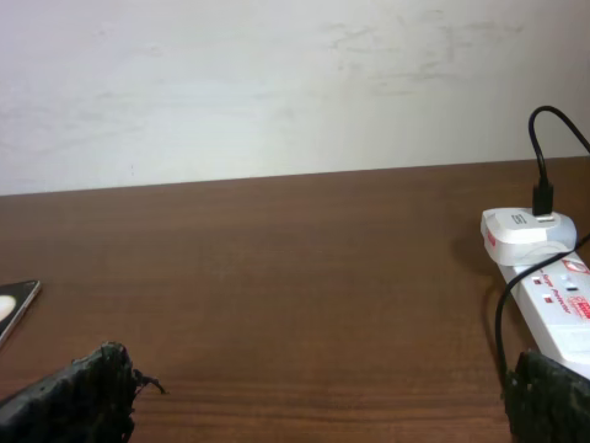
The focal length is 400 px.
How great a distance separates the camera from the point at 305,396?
28.1 centimetres

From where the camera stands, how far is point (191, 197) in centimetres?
60.9

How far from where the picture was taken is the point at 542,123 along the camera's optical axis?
1.820 feet

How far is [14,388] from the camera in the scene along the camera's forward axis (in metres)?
0.329

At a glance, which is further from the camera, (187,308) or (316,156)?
(316,156)

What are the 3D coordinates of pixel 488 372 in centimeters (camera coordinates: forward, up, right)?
(27.4, -10.8, 13.8)

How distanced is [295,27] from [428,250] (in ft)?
1.118

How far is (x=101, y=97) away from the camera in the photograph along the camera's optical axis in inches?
23.97

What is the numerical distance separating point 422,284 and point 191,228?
30.3 centimetres

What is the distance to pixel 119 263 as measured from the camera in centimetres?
47.3

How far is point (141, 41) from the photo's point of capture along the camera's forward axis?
0.562 metres

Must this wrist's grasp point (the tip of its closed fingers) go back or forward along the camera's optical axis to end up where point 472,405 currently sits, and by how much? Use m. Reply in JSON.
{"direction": "forward", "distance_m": 0.161}

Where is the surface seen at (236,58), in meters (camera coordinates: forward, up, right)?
(0.558, 0.226, -0.080)

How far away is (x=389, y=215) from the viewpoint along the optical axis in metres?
0.485

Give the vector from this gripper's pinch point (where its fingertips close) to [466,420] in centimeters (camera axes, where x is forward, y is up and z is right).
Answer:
(15.2, -9.3, 10.3)

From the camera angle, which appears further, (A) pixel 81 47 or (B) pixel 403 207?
(A) pixel 81 47

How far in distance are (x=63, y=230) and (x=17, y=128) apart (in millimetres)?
212

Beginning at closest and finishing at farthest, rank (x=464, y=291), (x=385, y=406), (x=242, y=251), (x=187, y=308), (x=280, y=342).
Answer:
1. (x=385, y=406)
2. (x=280, y=342)
3. (x=464, y=291)
4. (x=187, y=308)
5. (x=242, y=251)

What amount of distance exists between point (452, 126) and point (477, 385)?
0.408 metres

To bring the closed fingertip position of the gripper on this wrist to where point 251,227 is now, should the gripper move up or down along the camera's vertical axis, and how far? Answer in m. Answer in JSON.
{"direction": "up", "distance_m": 0.028}

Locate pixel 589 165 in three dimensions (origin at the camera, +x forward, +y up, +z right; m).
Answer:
(0.538, 0.080, 0.423)

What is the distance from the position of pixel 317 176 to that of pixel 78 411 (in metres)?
0.557

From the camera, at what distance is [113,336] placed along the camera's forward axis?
364mm

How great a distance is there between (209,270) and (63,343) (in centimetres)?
14.5

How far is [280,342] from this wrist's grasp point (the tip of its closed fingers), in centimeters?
24.5

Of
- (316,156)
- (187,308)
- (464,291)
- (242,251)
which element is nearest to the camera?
(464,291)

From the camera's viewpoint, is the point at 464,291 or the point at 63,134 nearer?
the point at 464,291
